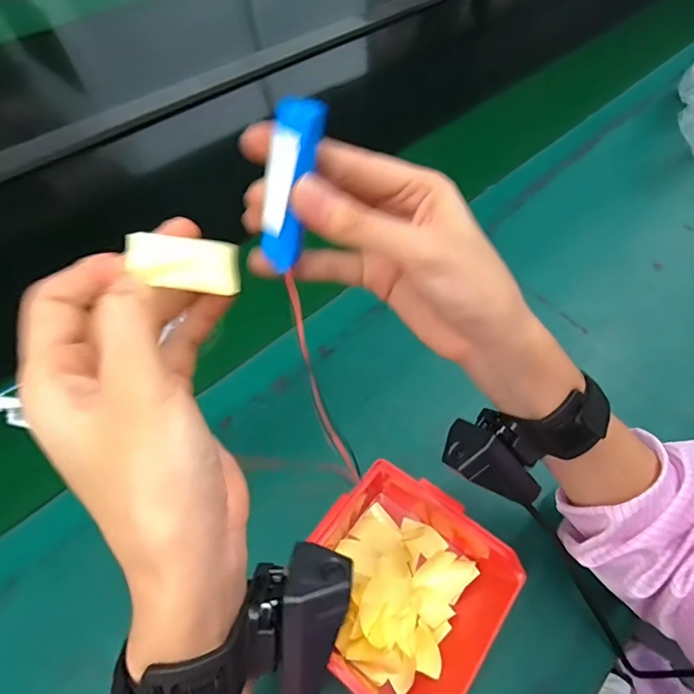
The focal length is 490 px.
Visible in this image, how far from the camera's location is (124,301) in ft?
0.618

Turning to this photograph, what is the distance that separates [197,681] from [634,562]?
0.254 meters

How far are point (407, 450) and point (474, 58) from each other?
1836 millimetres

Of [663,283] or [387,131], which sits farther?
[387,131]

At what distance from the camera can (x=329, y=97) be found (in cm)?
221.5

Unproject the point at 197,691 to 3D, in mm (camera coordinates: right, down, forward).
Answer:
(-54, 129, 196)

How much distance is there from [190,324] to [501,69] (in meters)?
1.957

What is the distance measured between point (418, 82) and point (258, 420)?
6.549 ft

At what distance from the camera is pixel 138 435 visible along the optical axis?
181mm

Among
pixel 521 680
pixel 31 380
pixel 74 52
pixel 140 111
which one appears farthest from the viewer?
pixel 74 52

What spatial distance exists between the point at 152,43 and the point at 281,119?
68.47 inches

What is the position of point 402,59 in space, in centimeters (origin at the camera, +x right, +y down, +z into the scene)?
(24.4, -120.2, 199.4)

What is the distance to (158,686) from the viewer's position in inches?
7.60

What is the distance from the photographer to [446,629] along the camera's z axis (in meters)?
0.347

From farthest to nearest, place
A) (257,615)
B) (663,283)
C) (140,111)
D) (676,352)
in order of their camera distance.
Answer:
(140,111), (663,283), (676,352), (257,615)

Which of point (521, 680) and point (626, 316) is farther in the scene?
point (626, 316)

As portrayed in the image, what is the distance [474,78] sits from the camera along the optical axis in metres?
1.827

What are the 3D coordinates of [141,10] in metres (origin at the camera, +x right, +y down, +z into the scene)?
(-0.585, -0.989, 1.518)

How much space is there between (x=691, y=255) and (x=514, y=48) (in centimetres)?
155.7

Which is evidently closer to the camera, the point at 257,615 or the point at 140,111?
the point at 257,615

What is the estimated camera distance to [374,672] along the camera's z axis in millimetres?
340

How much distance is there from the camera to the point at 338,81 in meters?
2.154

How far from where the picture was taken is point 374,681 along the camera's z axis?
0.338 meters
